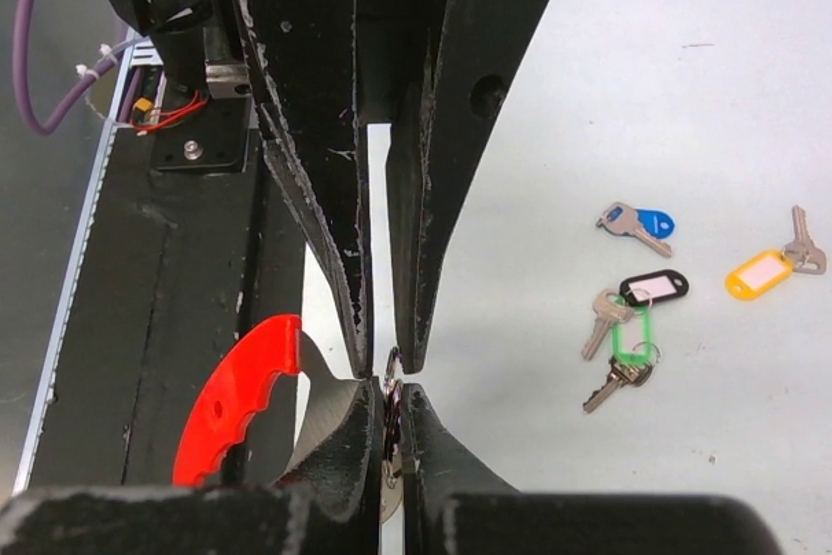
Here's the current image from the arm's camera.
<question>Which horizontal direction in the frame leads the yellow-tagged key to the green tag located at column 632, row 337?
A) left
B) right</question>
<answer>A</answer>
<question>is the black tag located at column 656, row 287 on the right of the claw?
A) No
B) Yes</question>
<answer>B</answer>
